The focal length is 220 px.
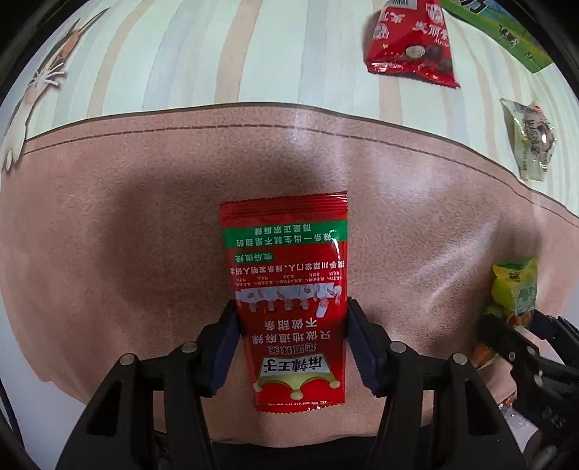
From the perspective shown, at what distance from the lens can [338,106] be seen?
0.322ft

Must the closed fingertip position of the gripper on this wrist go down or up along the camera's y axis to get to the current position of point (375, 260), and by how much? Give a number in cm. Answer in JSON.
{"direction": "up", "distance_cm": 2.6}

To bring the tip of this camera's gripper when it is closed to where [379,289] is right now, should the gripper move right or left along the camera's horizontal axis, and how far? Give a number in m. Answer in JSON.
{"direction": "right", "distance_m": 0.051}

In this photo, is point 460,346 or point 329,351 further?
point 460,346

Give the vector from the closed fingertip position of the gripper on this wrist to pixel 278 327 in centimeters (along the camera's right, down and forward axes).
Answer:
(-0.5, 0.3, -3.2)

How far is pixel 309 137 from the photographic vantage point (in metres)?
0.105

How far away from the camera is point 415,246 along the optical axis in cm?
11.5

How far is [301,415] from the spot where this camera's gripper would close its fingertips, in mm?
105

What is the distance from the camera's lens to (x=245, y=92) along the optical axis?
0.095 m

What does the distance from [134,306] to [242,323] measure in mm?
84

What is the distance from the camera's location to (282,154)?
10.7 centimetres

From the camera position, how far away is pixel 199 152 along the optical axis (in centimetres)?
10.5

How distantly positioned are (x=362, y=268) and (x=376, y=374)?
0.201 ft

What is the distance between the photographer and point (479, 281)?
118 millimetres

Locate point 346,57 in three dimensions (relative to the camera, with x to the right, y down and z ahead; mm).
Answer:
(32, -108, 92)

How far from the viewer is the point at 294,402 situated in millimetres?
100

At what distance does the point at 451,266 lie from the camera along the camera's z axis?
11.7 cm

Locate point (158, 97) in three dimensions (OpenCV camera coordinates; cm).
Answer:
(-7.7, -8.6, 9.2)

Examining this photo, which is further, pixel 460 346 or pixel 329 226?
pixel 460 346

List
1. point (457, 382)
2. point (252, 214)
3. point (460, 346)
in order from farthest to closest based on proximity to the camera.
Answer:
point (460, 346), point (252, 214), point (457, 382)

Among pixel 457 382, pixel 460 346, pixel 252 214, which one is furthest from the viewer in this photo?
pixel 460 346

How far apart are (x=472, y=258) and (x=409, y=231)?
61 mm

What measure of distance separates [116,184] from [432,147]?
7.64 inches

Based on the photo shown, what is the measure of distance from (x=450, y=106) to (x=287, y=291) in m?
0.152

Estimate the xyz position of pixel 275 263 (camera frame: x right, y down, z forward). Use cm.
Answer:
(-0.6, 0.8, 9.5)

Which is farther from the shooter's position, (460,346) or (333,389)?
(460,346)

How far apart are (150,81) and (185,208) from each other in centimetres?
8.8
